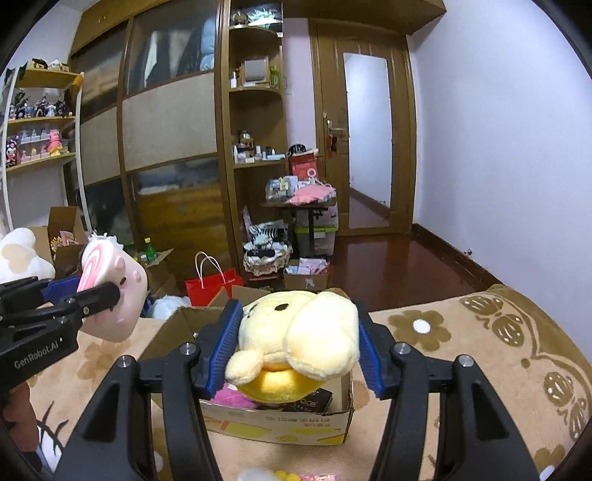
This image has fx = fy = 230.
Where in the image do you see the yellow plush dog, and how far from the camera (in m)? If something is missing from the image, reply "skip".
296,344, 0.071 m
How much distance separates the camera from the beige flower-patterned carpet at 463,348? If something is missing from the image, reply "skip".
Around 0.279 m.
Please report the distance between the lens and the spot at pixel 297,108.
Around 1.542 m.
